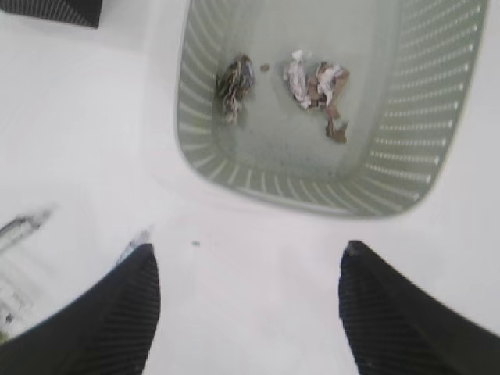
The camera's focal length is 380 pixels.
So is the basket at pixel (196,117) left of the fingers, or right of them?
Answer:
Confirmed: left.
